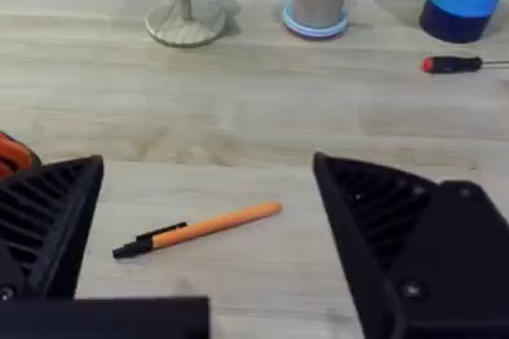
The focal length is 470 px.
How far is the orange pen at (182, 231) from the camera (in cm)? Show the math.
Real span ≈ 14.4 cm
Edge pixels: (112, 252), (280, 203)
Span in pixels = sqrt((280 - 112)^2 + (252 - 203)^2) = 175 px
Distance from the camera = focal length * real span / span in pixels = 470 * 14.4 / 175 = 38.7 cm
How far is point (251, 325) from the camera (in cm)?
34.4
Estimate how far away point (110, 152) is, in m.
0.45
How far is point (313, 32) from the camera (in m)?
0.56
